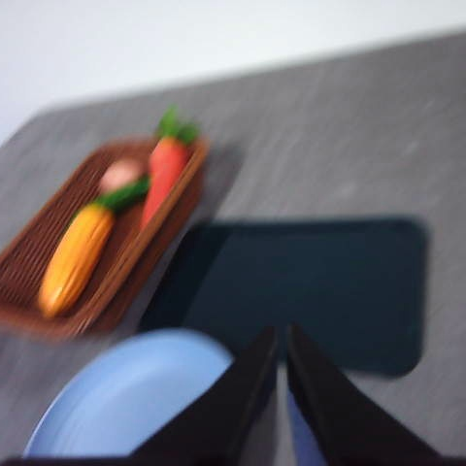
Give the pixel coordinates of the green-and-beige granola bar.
I can't answer that: there isn't a green-and-beige granola bar in the photo.
